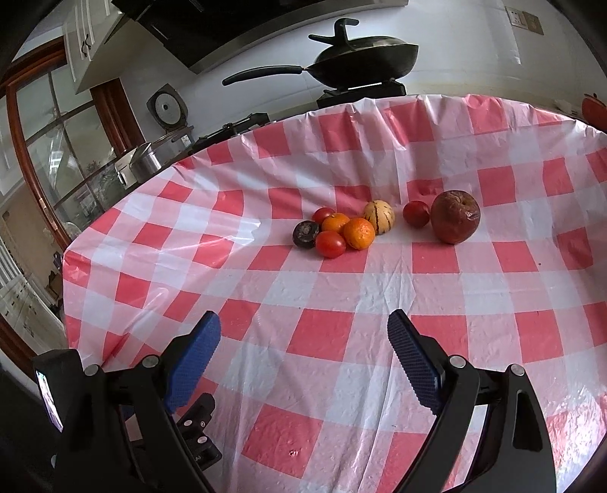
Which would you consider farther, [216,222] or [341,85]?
[341,85]

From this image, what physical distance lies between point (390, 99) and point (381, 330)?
26.5cm

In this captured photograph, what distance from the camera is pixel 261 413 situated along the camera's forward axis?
164mm

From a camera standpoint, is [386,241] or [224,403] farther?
[386,241]

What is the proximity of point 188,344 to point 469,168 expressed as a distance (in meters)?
0.346

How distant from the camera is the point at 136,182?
38.67 inches

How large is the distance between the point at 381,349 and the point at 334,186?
24.3 cm

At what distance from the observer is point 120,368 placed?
9.26 inches

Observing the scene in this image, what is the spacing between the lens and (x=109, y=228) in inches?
11.49

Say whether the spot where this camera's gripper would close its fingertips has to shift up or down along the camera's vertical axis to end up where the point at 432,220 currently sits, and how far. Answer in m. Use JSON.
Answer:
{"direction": "up", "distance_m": 0.074}

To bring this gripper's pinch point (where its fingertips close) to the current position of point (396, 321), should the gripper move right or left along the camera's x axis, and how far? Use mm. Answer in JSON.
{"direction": "right", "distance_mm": 42}

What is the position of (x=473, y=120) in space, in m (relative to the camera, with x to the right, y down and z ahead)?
(0.206, -0.159, 0.194)

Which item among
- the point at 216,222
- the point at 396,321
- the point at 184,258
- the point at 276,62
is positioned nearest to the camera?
the point at 396,321

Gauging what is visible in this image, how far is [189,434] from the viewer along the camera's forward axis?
0.355 feet

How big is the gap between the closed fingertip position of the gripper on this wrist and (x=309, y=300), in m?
0.129

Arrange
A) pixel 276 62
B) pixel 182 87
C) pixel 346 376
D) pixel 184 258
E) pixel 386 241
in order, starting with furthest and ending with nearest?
pixel 182 87, pixel 276 62, pixel 184 258, pixel 386 241, pixel 346 376

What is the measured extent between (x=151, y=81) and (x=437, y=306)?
1.533 m

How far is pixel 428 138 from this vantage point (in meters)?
0.241

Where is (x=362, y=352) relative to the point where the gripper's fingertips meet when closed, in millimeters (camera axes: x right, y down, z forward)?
(50, 53, 59)

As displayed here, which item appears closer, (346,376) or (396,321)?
(396,321)

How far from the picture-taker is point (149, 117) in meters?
1.006

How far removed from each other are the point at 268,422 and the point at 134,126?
172.2 centimetres

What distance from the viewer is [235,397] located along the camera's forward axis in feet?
0.599

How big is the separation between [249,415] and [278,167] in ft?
1.087

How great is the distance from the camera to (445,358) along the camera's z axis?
69mm

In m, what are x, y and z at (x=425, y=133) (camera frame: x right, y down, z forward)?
(0.153, -0.148, 0.238)

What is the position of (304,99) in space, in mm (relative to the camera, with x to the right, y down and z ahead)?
(-2, -587, 770)
